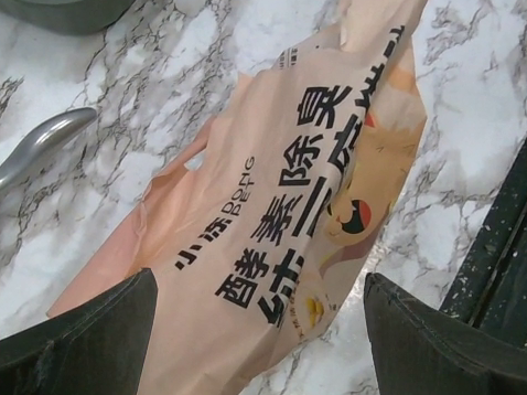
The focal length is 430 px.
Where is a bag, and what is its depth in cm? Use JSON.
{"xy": [256, 239], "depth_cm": 17.8}
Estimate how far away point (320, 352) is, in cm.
32.8
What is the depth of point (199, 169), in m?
0.240
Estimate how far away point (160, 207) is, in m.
0.225
